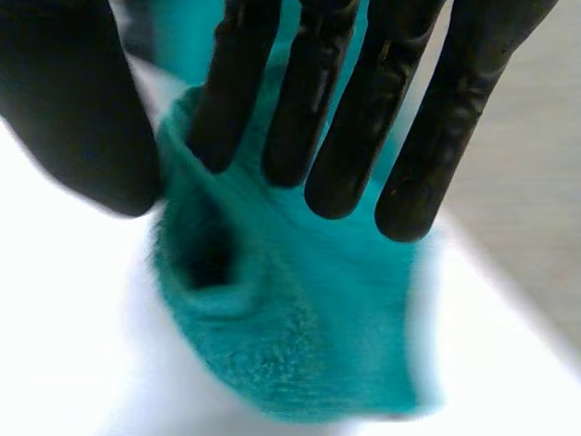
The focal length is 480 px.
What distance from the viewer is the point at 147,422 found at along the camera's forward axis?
26.6 cm

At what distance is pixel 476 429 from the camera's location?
1.269 feet

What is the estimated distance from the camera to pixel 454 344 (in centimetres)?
46.2

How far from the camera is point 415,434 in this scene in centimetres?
34.8

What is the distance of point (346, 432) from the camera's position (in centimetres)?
31.8

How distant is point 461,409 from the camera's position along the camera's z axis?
0.395 meters
